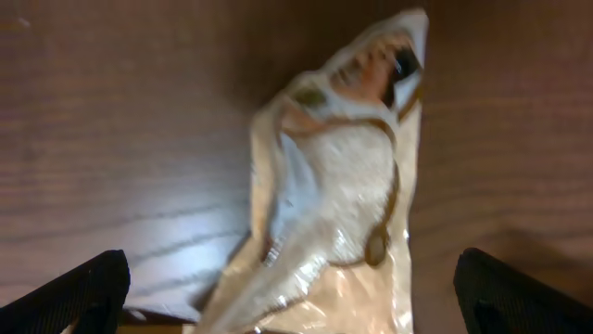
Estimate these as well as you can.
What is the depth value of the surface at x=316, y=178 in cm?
13.0
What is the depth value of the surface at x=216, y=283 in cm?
18.8
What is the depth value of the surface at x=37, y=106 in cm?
15.8
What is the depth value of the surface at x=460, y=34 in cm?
14.9
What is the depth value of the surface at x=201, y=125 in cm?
16.1
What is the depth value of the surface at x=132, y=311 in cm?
19.3
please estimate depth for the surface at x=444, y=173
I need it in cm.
16.9
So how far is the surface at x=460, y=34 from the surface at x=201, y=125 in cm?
14.0
